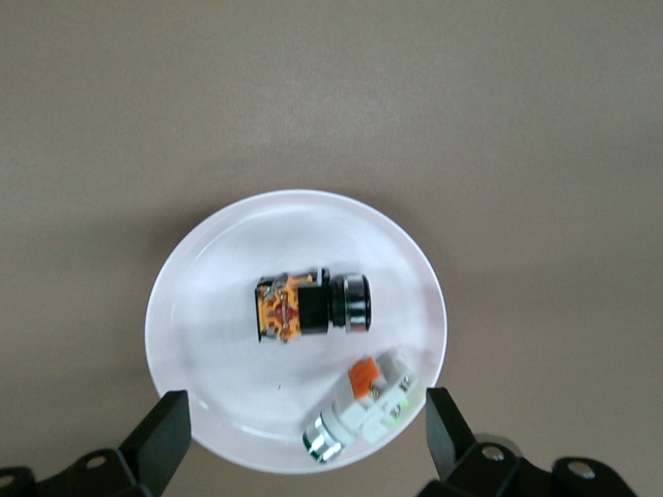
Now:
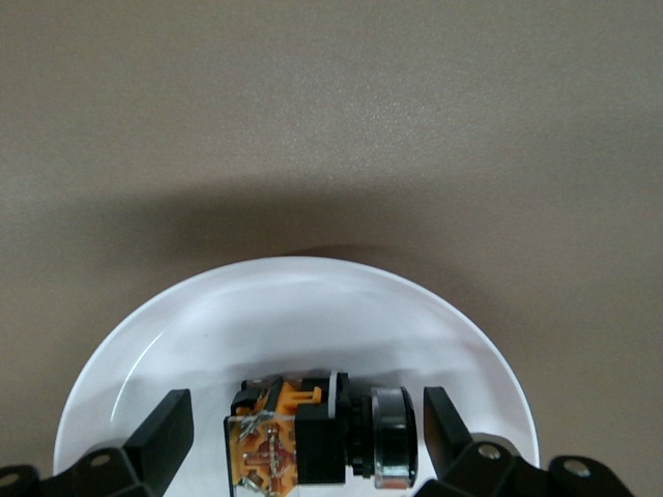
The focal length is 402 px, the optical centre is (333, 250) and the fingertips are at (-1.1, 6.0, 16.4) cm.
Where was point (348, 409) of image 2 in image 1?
[329, 287]
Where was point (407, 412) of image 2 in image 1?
[365, 288]
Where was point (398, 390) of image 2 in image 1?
[360, 276]
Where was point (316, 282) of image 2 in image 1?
[306, 211]
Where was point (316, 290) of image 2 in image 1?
[308, 214]
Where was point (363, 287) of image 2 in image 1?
[337, 212]
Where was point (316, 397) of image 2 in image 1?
[309, 280]
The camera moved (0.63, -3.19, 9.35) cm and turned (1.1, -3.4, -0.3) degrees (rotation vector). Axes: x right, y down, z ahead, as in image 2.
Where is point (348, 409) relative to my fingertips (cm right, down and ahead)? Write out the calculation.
Match in image 1: (329, 287)
Lens distortion: small
With the camera's turn undone = (329, 287) rotated by (-1.1, 3.4, 0.3) degrees = (353, 295)
Shift in y = 295 - 409 = -114 px
Pixels from centre = 295 - 250 = 45 px
Depth = (focal length * move down - pixels from centre * move ahead) / shift = (402 * (-3.19) - 45 * 9.35) / (-114) = (-1282.38 - 420.75) / (-114) = -1703.13 / (-114) = 14.9 cm
Right of the camera = (x - centre x) * depth / focal length = (348 - 333) * 14.9 / 402 = 0.6 cm
Down from the camera = (y - centre y) * depth / focal length = (409 - 250) * 14.9 / 402 = 5.9 cm
From the fingertips = (right, down, depth) - fingertips = (0.6, 5.9, 14.9) - (-1.1, 6.0, 16.4) = (1.7, -0.1, -1.5) cm
Between the fingers? yes
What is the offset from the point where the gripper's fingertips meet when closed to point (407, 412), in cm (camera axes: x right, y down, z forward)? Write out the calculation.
Match in image 1: (365, 288)
Lens distortion: small
With the camera's turn undone = (365, 288) rotated by (-1.1, 3.4, 0.3) degrees = (389, 296)
Shift in y = 296 - 412 = -116 px
Pixels from centre = 296 - 250 = 46 px
Depth = (focal length * move down - pixels from centre * move ahead) / shift = (402 * (-3.19) - 46 * 9.35) / (-116) = (-1282.38 - 430.1) / (-116) = -1712.48 / (-116) = 14.8 cm
Right of the camera = (x - centre x) * depth / focal length = (407 - 333) * 14.8 / 402 = 2.7 cm
Down from the camera = (y - centre y) * depth / focal length = (412 - 250) * 14.8 / 402 = 6.0 cm
From the fingertips = (right, down, depth) - fingertips = (2.7, 6.0, 14.8) - (-1.1, 6.0, 16.4) = (3.8, 0.0, -1.6) cm
Between the fingers? maybe
